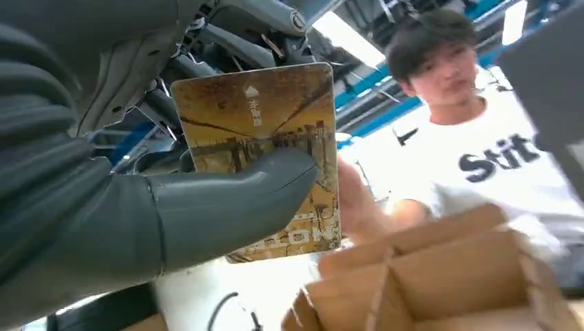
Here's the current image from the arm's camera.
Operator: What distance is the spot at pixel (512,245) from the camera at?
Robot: 20.5 cm
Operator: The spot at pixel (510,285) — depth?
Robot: 20.8 cm
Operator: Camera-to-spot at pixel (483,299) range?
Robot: 21.9 cm
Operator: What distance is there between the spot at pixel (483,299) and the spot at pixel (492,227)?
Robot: 5.4 cm
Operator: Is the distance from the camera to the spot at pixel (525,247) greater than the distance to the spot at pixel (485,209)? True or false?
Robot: false
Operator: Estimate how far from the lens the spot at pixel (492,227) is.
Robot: 21.6 cm
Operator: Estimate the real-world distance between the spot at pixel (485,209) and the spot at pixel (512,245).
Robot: 3.0 cm
